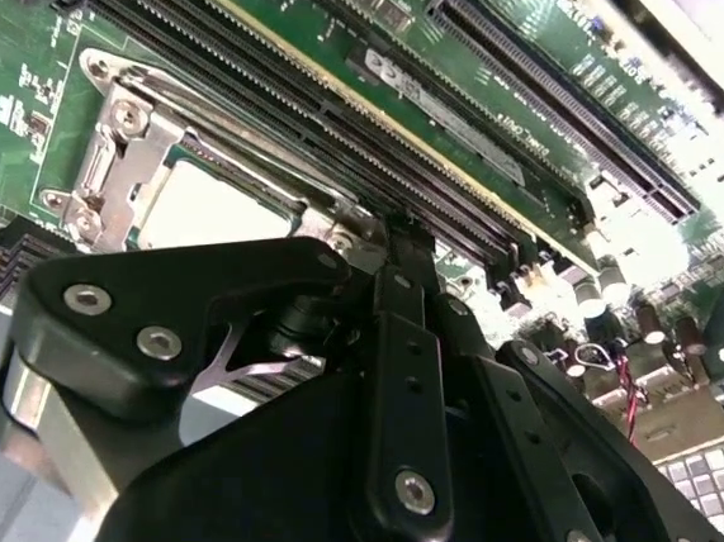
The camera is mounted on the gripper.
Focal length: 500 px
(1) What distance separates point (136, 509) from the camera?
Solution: around 5.4 cm
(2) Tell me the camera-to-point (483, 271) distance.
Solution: around 16.8 cm
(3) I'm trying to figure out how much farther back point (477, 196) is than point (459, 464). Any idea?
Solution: around 6.8 cm
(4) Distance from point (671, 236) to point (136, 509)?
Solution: around 15.6 cm
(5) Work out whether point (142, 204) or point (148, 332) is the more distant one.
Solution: point (142, 204)
